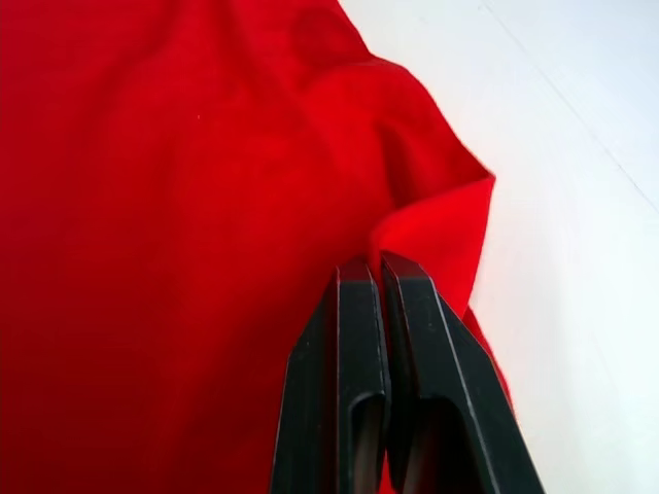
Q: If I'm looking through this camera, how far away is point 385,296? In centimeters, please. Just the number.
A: 7.4
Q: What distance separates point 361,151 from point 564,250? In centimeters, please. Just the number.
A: 10.4
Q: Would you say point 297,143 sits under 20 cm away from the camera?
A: yes
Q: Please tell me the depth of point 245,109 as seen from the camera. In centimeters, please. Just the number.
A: 14.5
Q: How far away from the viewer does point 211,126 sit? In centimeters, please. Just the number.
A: 13.8
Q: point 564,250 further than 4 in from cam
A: yes
